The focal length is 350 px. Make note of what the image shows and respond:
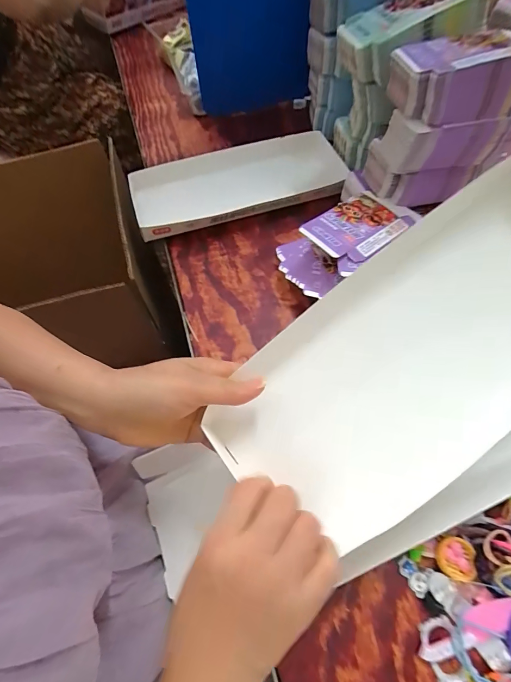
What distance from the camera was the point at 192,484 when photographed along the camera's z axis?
35.2 cm

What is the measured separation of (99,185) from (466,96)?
0.66 metres

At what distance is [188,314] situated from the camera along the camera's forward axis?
1.537ft

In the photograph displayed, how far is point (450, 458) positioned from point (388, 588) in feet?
0.51

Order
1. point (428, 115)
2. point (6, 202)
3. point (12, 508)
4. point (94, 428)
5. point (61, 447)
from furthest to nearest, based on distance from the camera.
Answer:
point (6, 202)
point (428, 115)
point (94, 428)
point (61, 447)
point (12, 508)

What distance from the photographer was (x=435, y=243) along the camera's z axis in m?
0.29

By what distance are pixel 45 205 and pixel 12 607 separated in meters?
0.78

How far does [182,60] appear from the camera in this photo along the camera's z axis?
0.72 meters

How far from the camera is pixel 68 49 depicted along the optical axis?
2.550 feet

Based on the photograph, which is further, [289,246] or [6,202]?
[6,202]

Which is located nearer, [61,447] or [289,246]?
[61,447]

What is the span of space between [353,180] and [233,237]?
19.1cm

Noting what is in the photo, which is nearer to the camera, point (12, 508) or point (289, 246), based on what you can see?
point (12, 508)

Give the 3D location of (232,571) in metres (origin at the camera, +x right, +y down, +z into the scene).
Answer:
(-0.013, 0.138, 0.208)

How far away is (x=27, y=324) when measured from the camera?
334 millimetres

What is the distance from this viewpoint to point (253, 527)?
219 mm

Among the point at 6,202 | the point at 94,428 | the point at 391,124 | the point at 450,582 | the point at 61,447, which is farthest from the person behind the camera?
the point at 6,202

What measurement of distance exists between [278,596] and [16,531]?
0.502ft

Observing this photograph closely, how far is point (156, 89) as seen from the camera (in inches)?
29.25

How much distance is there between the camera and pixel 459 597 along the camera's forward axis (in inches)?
11.71

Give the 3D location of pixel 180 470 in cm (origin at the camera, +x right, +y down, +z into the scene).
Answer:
(-7.8, 13.4, 36.2)

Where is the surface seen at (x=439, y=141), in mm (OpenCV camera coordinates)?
(207, -224, 392)

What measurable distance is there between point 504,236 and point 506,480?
0.20 m
